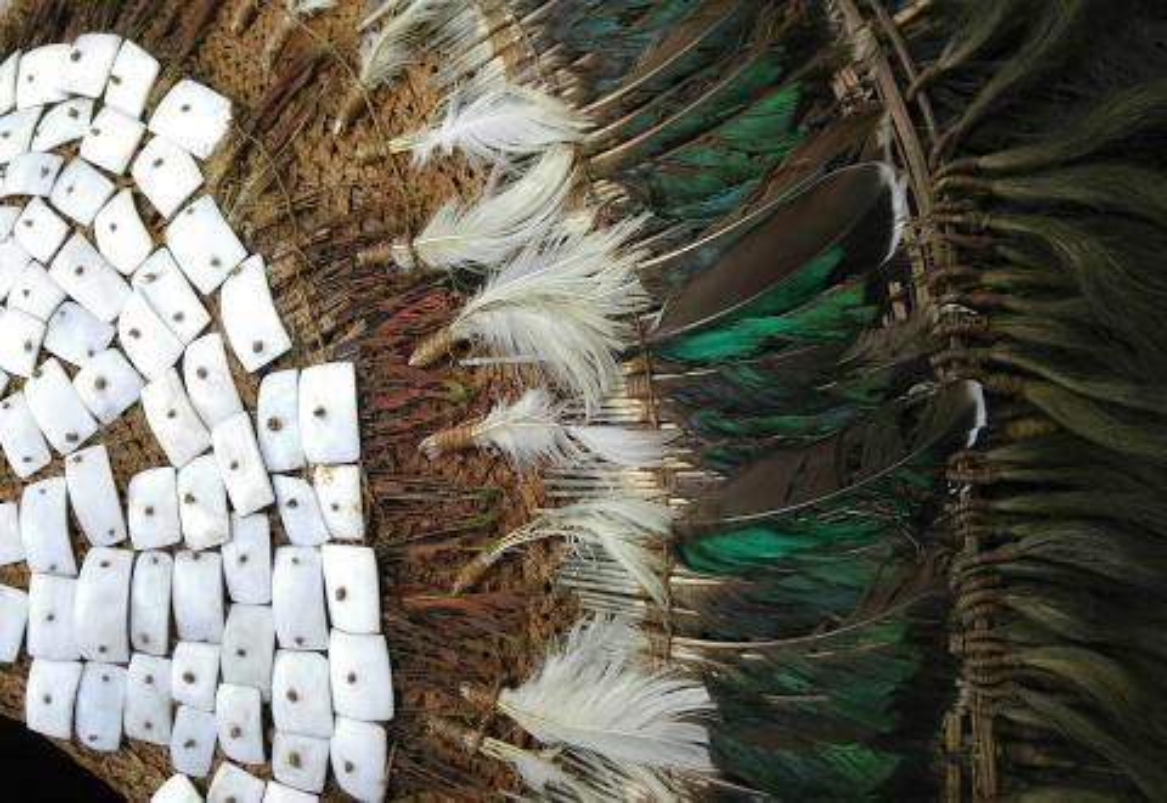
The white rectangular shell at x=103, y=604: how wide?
0.015 m

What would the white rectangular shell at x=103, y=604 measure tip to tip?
0.031 m

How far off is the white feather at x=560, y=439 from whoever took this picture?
0.498 m

